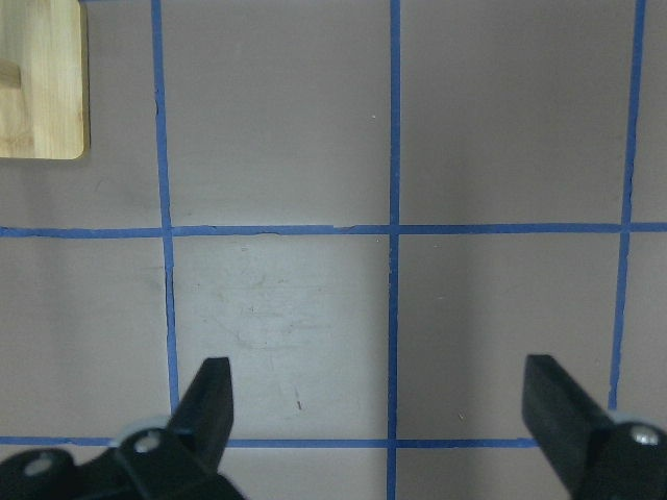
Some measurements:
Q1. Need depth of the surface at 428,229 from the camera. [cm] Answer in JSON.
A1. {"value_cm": 50.6}

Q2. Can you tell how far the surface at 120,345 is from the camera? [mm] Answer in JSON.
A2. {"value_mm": 519}

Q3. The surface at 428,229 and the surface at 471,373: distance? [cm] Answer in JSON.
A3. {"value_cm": 16.0}

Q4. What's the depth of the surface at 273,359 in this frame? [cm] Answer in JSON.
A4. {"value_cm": 51.8}

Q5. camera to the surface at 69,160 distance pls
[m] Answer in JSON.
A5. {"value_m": 0.508}

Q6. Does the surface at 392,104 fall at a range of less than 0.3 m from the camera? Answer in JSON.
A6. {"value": false}

